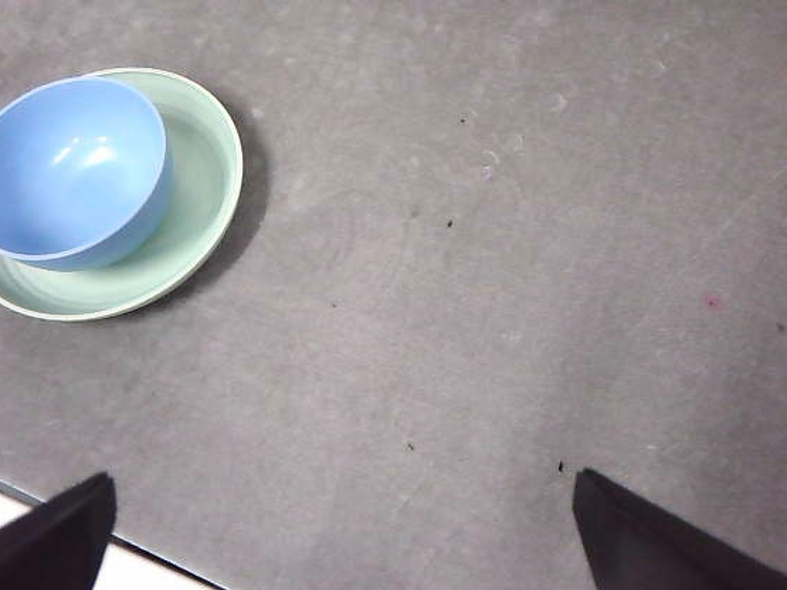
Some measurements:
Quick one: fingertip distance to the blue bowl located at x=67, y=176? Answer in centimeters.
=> Approx. 40.7 cm.
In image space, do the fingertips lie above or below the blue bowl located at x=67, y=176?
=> Below.
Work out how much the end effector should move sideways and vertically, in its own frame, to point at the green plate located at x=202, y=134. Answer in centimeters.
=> 10.1 cm to the left, 4.3 cm up.
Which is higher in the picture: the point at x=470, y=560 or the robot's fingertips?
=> The robot's fingertips.
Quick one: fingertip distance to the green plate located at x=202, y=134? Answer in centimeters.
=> Approx. 38.6 cm.
